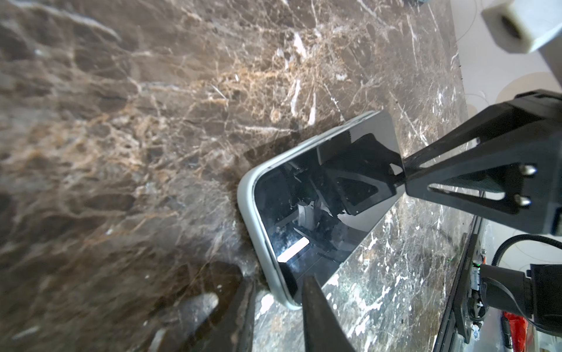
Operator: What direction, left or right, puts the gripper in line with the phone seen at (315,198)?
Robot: right
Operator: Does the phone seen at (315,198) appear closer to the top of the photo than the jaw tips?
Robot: yes
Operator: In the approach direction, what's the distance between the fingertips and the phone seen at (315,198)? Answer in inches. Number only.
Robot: 1.4
